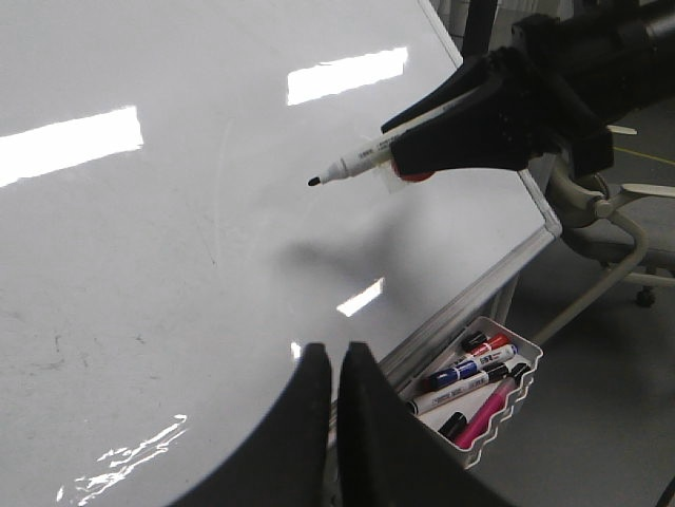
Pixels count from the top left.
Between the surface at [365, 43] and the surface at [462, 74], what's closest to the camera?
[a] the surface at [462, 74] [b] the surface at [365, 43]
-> [a] the surface at [462, 74]
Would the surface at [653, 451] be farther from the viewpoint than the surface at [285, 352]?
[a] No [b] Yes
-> [b] Yes
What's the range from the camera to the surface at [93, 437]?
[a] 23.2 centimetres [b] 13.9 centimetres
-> [a] 23.2 centimetres
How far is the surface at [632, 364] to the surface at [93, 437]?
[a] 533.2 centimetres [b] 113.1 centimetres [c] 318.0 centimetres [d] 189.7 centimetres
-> [d] 189.7 centimetres
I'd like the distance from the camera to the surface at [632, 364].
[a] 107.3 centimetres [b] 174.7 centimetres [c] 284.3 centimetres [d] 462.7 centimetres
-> [b] 174.7 centimetres
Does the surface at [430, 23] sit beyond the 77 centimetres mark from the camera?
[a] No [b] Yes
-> [a] No
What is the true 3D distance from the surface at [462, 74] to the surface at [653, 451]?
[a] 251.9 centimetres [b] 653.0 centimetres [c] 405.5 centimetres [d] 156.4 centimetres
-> [d] 156.4 centimetres
